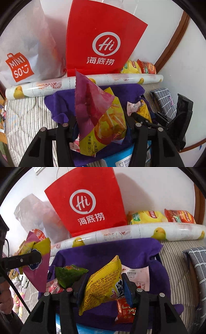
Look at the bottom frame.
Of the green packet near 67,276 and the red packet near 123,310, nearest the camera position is the red packet.
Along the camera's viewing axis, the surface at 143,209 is 28.8 centimeters out.
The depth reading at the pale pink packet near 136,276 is 14.3 centimeters.
